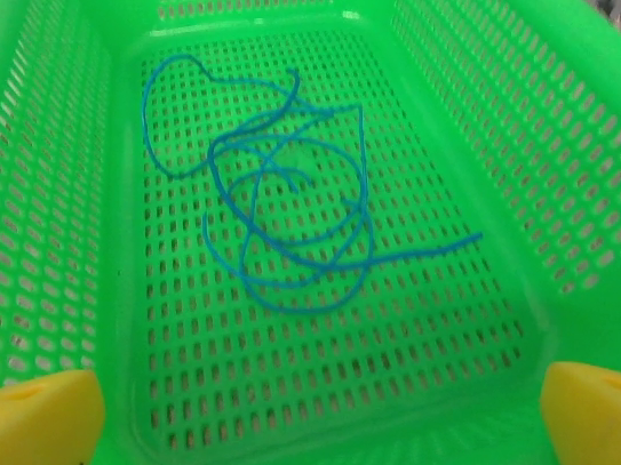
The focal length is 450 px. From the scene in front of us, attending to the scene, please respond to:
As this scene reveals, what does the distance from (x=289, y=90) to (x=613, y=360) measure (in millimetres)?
233

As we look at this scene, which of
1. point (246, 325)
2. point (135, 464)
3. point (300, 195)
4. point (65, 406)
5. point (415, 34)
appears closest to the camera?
point (65, 406)

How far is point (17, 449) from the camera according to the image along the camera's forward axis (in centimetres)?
7.1

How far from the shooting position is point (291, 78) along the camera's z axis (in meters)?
0.306

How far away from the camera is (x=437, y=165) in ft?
0.861

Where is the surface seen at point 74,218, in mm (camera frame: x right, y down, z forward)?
(-105, -6, 200)

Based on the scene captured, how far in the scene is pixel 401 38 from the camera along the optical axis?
31.7 cm

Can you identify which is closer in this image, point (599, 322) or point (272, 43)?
point (599, 322)

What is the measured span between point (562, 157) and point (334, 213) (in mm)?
113

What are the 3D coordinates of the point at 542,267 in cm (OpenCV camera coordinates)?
(10.9, 1.7, 20.8)

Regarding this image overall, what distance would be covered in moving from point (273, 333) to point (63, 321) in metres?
0.085

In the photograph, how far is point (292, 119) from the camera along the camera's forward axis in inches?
11.09

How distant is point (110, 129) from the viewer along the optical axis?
0.264 m

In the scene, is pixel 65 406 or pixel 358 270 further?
pixel 358 270

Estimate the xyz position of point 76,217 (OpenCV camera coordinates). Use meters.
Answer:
(-0.106, -0.007, 0.202)

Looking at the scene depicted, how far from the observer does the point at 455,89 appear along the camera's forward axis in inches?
10.54

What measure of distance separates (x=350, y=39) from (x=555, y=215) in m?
0.211

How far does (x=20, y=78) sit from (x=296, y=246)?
0.144 m

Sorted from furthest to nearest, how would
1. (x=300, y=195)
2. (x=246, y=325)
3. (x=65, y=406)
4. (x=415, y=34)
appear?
(x=415, y=34)
(x=300, y=195)
(x=246, y=325)
(x=65, y=406)

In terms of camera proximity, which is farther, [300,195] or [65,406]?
[300,195]

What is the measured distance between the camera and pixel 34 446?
0.247 feet

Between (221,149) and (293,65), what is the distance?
95 millimetres

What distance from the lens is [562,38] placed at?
189mm
